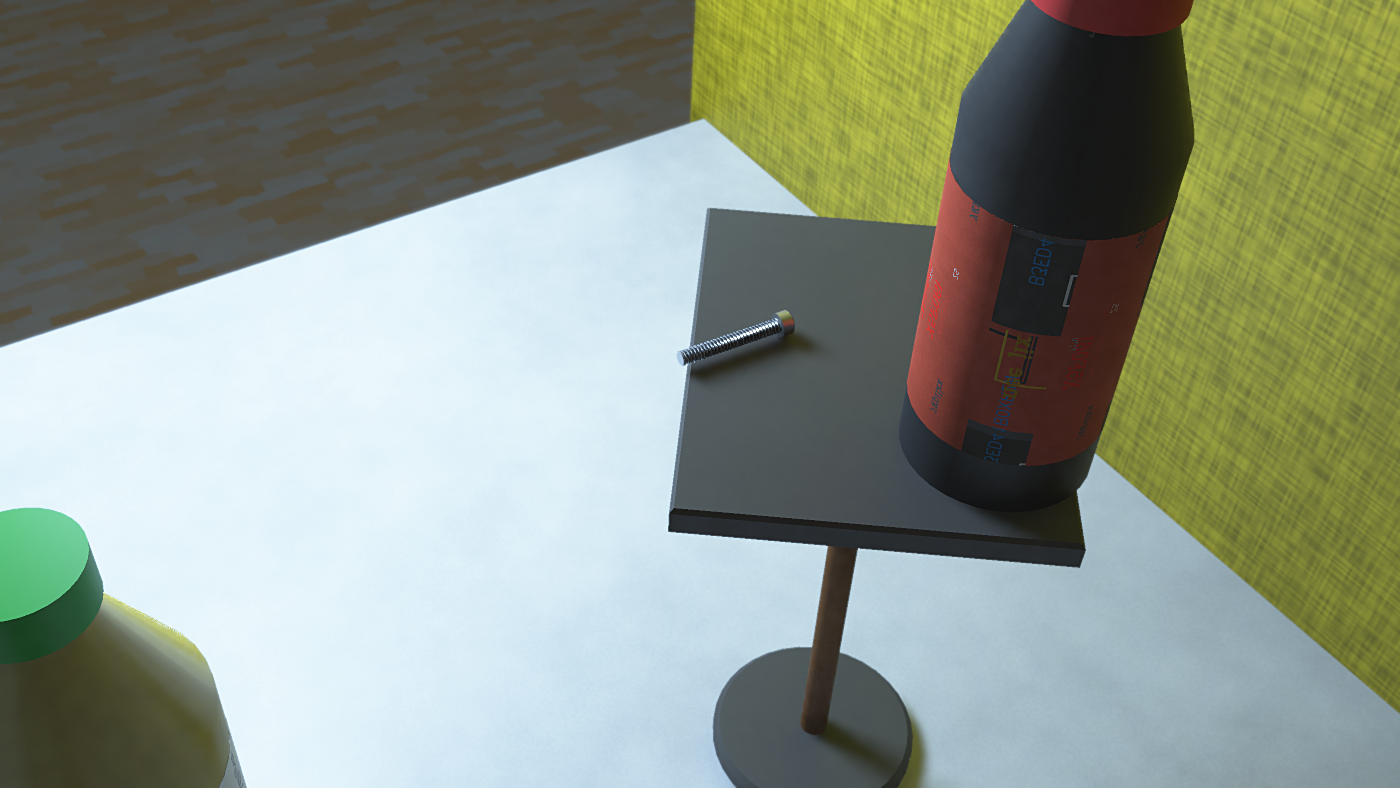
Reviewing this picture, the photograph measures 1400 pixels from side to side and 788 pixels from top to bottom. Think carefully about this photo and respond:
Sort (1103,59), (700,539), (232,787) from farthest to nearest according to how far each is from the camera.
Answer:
(700,539), (232,787), (1103,59)

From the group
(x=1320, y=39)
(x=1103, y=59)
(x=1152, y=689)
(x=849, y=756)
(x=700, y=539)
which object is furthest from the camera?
(x=700, y=539)

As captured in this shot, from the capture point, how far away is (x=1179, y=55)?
27.0cm

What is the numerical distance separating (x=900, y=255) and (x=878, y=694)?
0.529 ft

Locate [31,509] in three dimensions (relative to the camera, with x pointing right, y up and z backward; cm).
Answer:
(-13.8, -2.4, -30.5)

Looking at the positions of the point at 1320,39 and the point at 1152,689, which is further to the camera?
the point at 1152,689

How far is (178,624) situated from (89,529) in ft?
0.195

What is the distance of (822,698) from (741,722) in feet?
0.102

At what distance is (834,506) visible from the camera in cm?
33.1

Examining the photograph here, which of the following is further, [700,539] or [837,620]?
[700,539]

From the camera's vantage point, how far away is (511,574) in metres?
0.527

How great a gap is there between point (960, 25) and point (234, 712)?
1.176 feet

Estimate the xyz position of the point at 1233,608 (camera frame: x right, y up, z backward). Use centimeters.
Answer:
(19.1, -7.7, -53.0)

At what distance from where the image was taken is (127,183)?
197.3 cm

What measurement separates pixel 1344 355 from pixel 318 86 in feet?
6.287

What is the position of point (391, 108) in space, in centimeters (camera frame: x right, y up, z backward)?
(-44.5, 41.2, -213.4)

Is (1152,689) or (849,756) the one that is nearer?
(849,756)

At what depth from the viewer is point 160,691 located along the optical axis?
1.048 ft

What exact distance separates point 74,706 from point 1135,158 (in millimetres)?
236

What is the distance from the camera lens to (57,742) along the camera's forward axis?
0.304 m

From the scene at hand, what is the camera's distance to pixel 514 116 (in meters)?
2.133

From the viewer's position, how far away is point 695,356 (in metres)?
0.360

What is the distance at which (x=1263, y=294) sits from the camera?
1.590 ft
